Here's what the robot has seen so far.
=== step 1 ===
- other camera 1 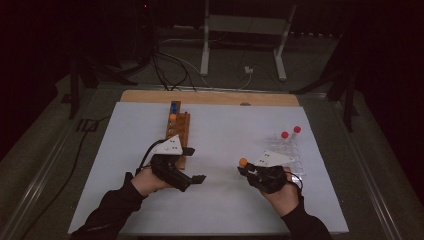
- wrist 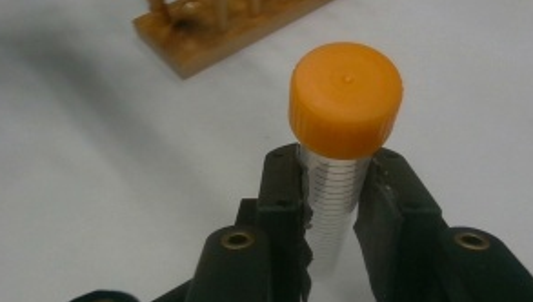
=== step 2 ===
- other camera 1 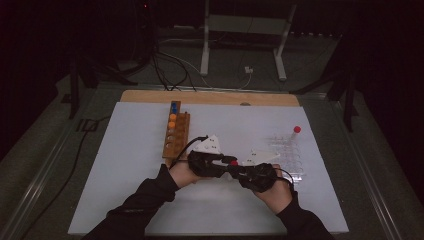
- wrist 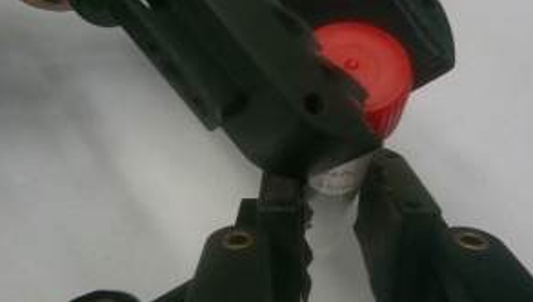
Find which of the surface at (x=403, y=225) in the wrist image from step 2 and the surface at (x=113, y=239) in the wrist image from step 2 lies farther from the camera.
That would be the surface at (x=113, y=239) in the wrist image from step 2.
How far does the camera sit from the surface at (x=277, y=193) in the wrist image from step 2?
Close to 8.4 cm.
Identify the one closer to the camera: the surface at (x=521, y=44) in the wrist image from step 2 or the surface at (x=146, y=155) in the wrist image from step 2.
Looks like the surface at (x=146, y=155) in the wrist image from step 2.
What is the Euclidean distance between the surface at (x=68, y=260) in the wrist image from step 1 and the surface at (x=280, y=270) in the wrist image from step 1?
Somewhere around 17.5 cm.
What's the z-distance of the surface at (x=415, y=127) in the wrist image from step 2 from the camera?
Maybe 23.4 cm.
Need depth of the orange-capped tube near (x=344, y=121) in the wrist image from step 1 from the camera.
Looks like 5.7 cm.
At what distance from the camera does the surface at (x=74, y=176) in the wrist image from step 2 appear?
Around 22.6 cm.
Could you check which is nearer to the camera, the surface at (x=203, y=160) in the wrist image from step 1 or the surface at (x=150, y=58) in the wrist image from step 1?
The nearer one is the surface at (x=203, y=160) in the wrist image from step 1.
